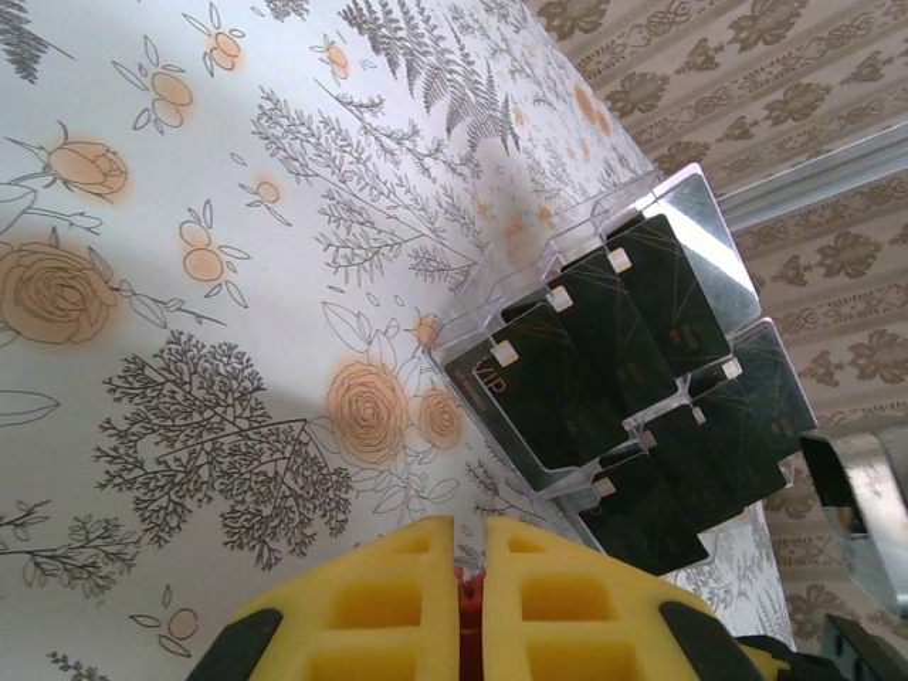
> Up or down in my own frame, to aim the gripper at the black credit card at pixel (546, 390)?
Shift down.
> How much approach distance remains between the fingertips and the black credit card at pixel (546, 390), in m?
Something like 0.149 meters.
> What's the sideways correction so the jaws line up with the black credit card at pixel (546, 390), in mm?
That's 38 millimeters to the right.
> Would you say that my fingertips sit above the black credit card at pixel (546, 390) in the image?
No.
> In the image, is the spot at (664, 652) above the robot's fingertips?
No.
